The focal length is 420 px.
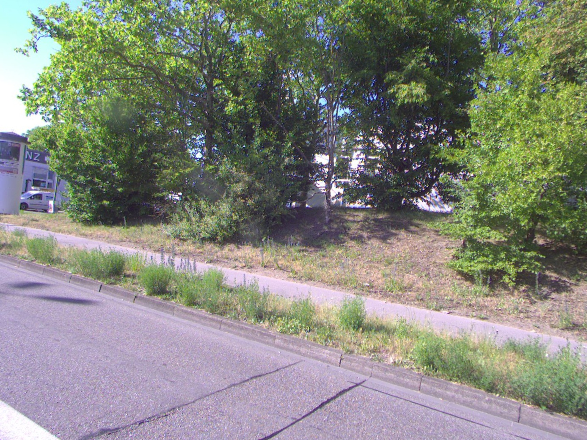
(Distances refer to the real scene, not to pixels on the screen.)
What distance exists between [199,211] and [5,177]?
12.7 metres

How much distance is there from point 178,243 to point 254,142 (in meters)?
5.05

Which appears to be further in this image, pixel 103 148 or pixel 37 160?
pixel 37 160

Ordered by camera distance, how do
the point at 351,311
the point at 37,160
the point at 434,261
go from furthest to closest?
the point at 37,160, the point at 434,261, the point at 351,311

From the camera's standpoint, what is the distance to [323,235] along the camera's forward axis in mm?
13618

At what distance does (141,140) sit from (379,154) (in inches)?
366

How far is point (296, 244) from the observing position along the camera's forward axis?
43.3 ft

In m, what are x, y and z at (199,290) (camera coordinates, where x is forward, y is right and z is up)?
(6.94, -1.56, -1.13)

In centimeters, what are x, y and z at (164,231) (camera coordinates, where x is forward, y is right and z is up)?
(1556, -478, -43)

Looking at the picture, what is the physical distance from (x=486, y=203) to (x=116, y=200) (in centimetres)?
1463

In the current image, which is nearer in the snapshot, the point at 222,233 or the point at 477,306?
the point at 477,306

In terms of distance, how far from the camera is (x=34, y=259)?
9662mm

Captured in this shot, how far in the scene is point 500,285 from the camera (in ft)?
31.6

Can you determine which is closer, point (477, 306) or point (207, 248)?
point (477, 306)

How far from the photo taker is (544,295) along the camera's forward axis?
903 cm

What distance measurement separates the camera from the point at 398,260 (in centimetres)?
1140

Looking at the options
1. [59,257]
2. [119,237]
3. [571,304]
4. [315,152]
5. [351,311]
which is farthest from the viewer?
[315,152]

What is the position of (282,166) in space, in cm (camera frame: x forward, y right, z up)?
(1556, -43, 190)

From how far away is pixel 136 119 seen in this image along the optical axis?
19259mm

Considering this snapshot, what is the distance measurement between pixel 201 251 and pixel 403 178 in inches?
298

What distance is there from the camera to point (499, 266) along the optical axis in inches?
367

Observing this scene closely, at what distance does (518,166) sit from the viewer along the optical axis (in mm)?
8988

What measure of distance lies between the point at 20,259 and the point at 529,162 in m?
11.6
